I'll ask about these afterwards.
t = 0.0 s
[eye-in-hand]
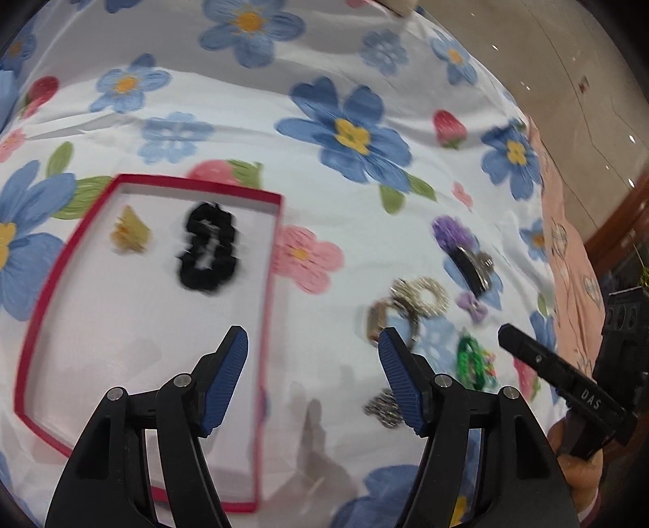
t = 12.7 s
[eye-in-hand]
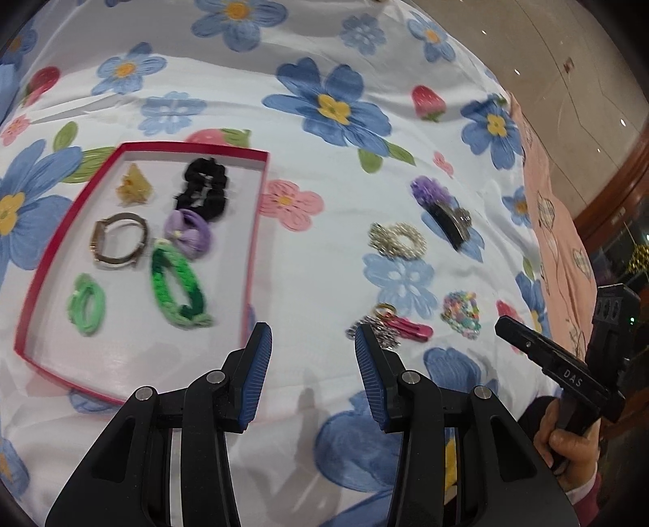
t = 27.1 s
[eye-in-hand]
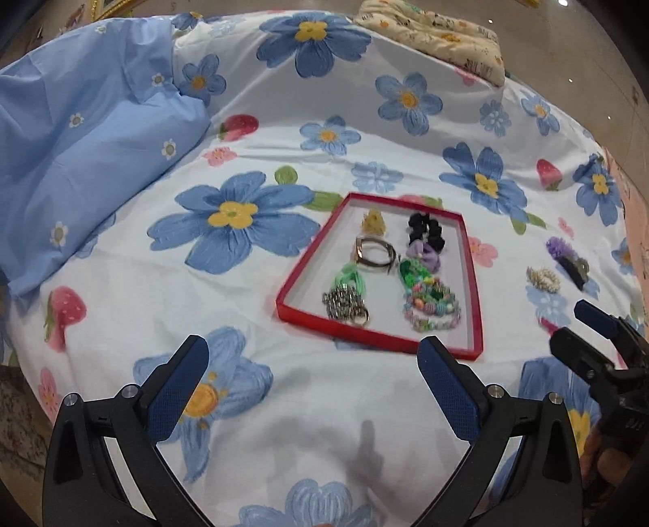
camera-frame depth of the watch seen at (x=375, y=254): 34cm
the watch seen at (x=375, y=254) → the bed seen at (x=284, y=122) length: 44cm
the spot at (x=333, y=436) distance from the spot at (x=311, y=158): 52cm
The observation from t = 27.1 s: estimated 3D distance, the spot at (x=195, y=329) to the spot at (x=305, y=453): 16cm
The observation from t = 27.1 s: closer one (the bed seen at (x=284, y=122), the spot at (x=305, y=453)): the spot at (x=305, y=453)
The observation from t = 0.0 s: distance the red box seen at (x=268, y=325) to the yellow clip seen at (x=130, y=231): 16cm
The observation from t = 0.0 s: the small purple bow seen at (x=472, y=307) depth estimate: 29cm
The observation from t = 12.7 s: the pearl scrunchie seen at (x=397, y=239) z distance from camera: 30cm
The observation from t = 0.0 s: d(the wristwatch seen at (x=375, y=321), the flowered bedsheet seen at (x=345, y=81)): 44cm
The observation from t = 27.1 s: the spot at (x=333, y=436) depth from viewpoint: 13cm
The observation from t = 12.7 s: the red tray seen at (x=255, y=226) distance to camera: 24cm
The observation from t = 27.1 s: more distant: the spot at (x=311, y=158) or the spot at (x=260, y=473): the spot at (x=311, y=158)
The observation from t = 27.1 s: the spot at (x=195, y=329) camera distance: 22cm
